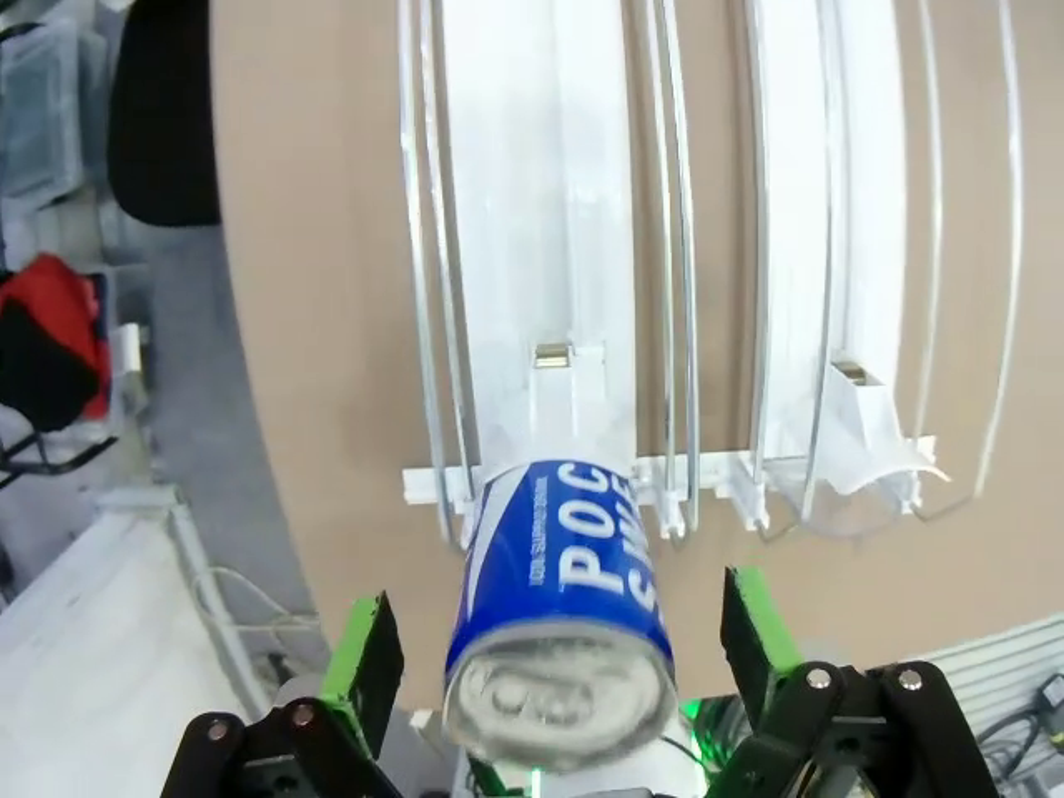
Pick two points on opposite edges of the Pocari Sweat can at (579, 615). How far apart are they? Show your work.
Physical size ≈ 4.4 cm
Edges: (458, 615), (660, 615)
Apparent size = 660 - 458 = 202 px
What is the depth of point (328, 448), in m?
0.255
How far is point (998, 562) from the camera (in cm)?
27.9
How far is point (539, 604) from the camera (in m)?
0.117
